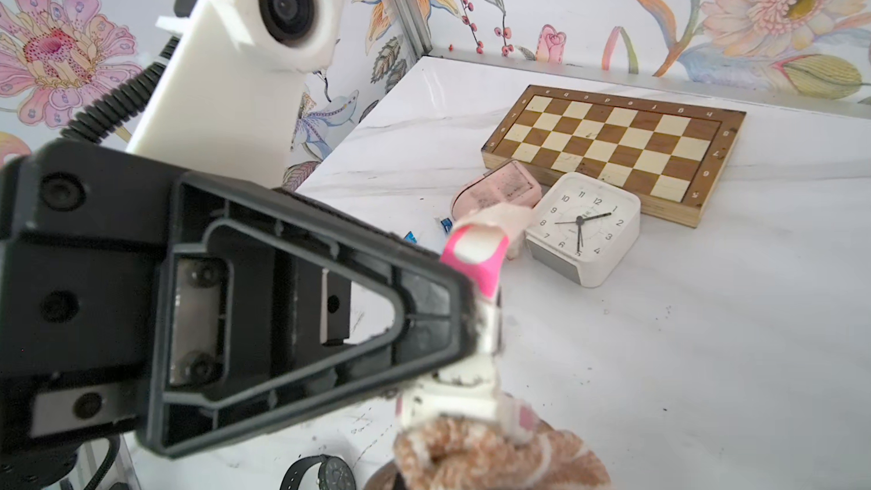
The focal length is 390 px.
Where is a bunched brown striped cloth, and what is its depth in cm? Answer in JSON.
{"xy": [493, 469], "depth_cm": 7.6}
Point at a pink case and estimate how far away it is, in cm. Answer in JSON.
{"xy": [499, 190], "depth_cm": 40.8}
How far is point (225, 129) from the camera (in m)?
0.12
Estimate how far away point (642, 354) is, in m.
0.33
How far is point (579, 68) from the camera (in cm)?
58.5
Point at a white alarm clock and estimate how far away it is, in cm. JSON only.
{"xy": [584, 229], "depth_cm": 36.9}
